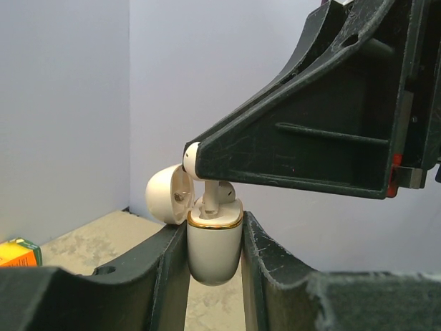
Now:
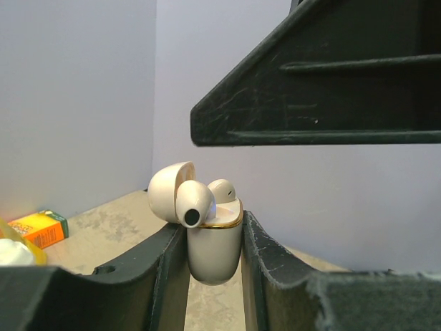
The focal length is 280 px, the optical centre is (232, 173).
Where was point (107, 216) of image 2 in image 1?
[83, 239]
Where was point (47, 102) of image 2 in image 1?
[17, 127]
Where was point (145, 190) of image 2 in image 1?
[124, 210]
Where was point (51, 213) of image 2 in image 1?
[23, 241]
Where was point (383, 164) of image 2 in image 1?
hidden
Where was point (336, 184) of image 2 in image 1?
[312, 198]
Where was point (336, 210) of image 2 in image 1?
[313, 222]
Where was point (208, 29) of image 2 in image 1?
[182, 49]
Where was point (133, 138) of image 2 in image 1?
[109, 158]
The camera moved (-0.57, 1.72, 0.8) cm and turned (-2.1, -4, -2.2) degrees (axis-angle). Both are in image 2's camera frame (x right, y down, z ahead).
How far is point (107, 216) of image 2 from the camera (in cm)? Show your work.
In image 1: (83, 239)
Lens distortion: small
Without the rotation = (83, 239) rotated by (2.1, 4, 2.2) degrees = (106, 221)
Shift in y = 221 - 216 = 5 px, too small to triangulate
Depth ≈ 72.7 cm
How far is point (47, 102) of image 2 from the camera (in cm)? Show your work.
In image 1: (17, 127)
Lens distortion: small
Without the rotation = (17, 127) rotated by (2.1, 4, 2.2) degrees = (47, 111)
Shift in y = 111 - 102 = 9 px, too small to triangulate
Depth ≈ 57.9 cm
